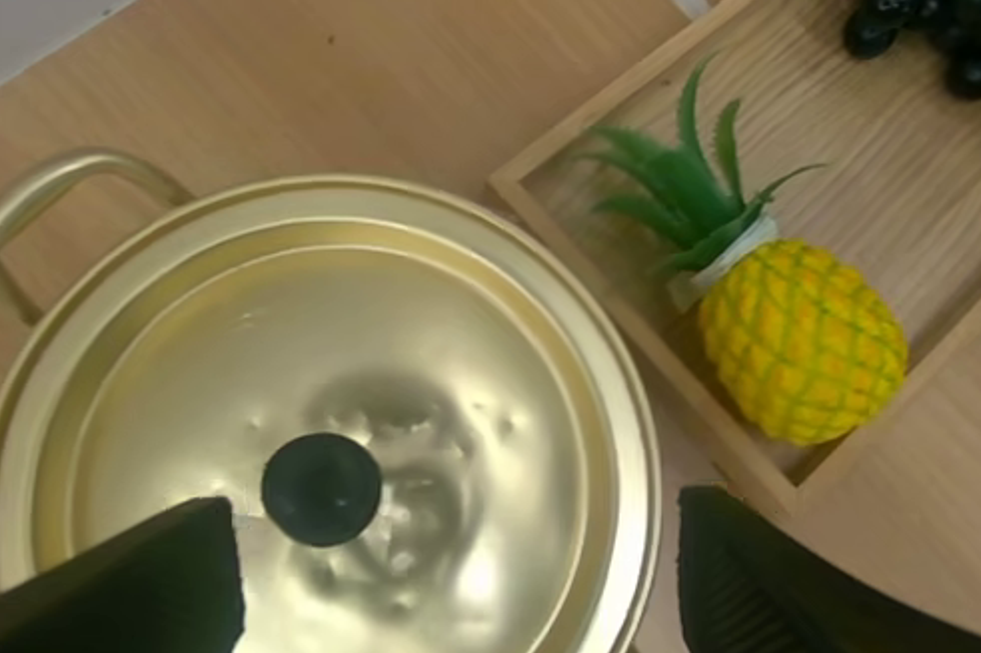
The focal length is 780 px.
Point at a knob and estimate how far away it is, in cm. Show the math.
Position in the image: (320, 488)
Endpoints: (260, 491), (382, 491)
Apparent size = 382 - 260 = 122 px
Actual size ≈ 2.9 cm
Distance = focal length × actual size / apparent size = 780 × 2.9 / 122 = 18.5 cm
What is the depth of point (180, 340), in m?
0.202
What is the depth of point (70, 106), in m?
0.283
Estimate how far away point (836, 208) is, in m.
0.307
